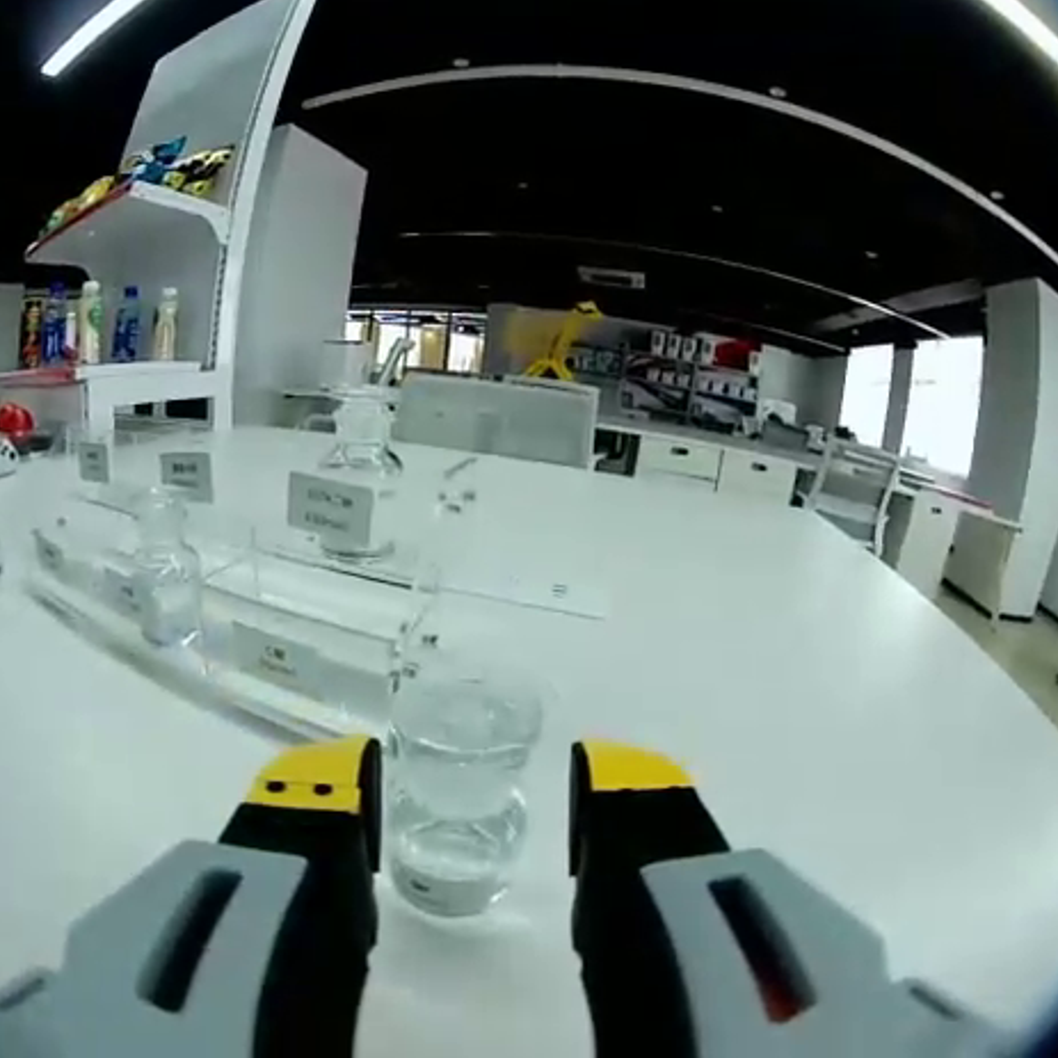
Q: Which is closer to the camera if you compare the smaller bottle located at (165,327) and the label card located at (327,508)?
A: label card
Q: How wide is the label card located at (327,508), for grasping purposes in mm? Roughly is fine. Number only.
A: 32
Q: Let me check the distance from the smaller bottle located at (165,327) to the label card located at (327,508). Give it in mm. Roughly is fine. Number only.
A: 990
